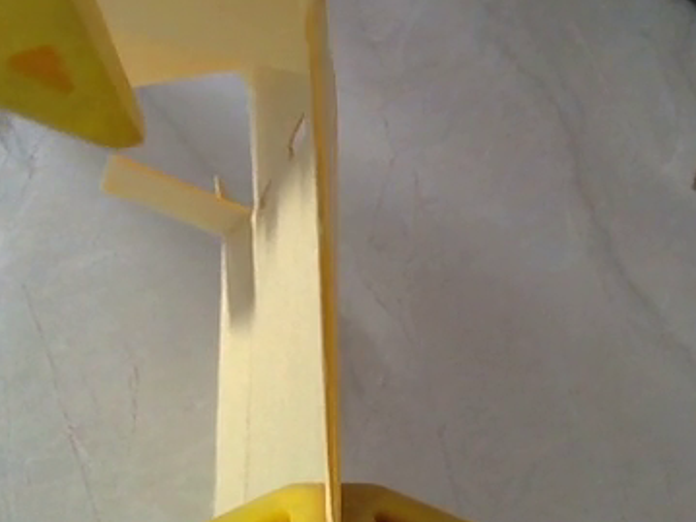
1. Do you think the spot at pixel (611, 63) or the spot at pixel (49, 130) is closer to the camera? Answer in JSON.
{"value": "spot at pixel (49, 130)"}
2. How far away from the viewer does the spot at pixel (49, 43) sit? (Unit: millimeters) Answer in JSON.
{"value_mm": 73}
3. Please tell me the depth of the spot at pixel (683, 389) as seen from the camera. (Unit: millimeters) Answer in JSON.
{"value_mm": 445}
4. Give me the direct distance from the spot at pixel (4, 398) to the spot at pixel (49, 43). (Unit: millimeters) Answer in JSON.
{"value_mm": 348}
